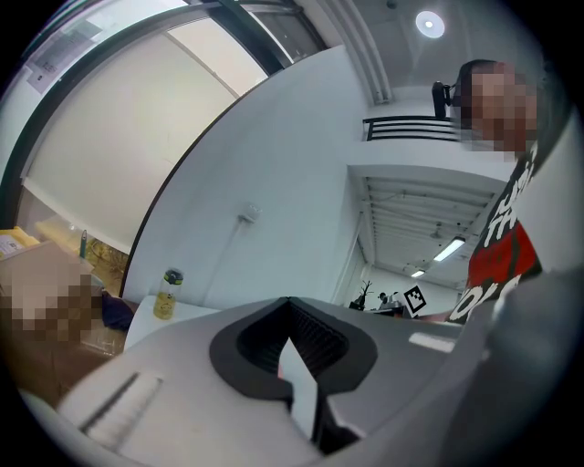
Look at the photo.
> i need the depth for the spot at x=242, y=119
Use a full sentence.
From the lens, the spot at x=242, y=119 is about 504 millimeters away.
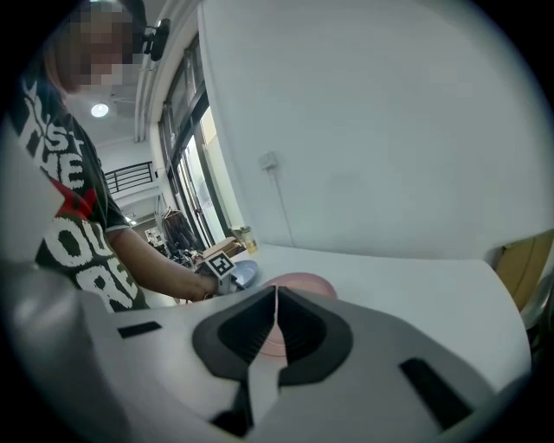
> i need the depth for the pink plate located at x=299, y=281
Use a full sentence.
From the lens, the pink plate located at x=299, y=281 is about 382 millimeters away.
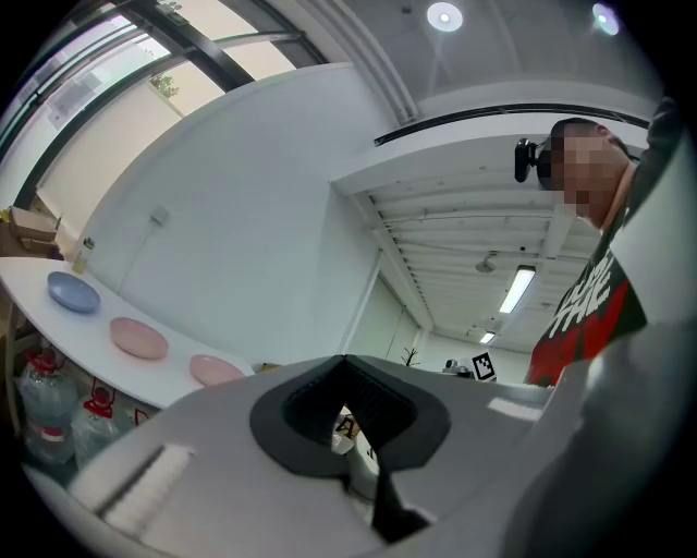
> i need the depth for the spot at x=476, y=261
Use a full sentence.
From the lens, the spot at x=476, y=261 is about 1847 millimeters away.
